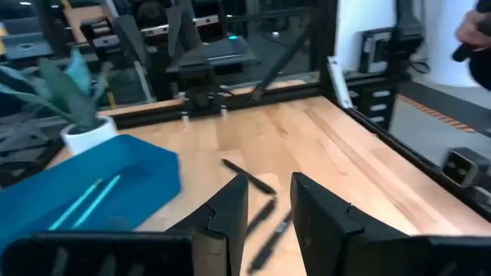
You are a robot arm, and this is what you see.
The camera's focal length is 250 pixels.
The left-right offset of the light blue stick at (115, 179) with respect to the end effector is 10.3 inches to the left.
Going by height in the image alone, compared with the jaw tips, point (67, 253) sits lower.
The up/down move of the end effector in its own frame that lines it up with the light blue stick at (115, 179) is 6.8 inches down.
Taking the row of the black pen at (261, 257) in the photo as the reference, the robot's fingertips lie above it.
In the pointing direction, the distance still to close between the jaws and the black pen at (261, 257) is 5.4 inches.
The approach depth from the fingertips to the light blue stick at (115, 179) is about 12.4 inches.
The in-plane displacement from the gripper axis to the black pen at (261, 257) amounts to 0.3 inches to the right and 7.1 inches down.
